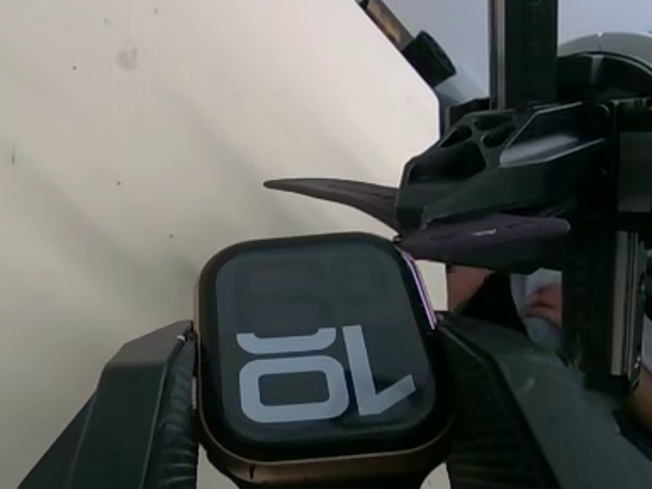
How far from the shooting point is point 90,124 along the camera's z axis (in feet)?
0.766

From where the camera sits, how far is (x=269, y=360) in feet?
0.304

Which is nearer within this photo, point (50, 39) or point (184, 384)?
point (184, 384)

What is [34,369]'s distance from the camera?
6.28 inches

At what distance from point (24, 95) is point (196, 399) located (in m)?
0.165

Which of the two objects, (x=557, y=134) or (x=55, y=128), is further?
(x=55, y=128)

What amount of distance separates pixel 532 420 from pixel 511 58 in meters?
0.144

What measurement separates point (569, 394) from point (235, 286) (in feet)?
0.170

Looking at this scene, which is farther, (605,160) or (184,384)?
(605,160)

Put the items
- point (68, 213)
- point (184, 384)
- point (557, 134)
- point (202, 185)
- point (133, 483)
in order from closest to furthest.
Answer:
point (133, 483) → point (184, 384) → point (557, 134) → point (68, 213) → point (202, 185)

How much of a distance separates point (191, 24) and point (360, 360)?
0.295 meters

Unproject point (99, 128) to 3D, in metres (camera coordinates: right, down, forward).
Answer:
(-0.082, -0.041, 0.236)

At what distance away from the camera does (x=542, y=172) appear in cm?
14.2

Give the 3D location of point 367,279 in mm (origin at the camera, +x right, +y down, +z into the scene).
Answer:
(6, 6, 105)

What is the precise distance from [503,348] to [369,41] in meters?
0.574

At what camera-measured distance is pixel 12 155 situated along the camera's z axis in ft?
0.642

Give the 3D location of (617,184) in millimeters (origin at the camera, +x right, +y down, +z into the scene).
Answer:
(70, -14, 172)

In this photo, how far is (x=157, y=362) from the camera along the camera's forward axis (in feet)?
0.265

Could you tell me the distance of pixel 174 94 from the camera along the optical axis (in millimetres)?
292

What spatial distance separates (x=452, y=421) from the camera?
88 millimetres

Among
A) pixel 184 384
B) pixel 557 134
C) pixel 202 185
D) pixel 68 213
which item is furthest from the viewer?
pixel 202 185

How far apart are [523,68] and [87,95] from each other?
0.493ft

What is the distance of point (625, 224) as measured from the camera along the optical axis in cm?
17.6
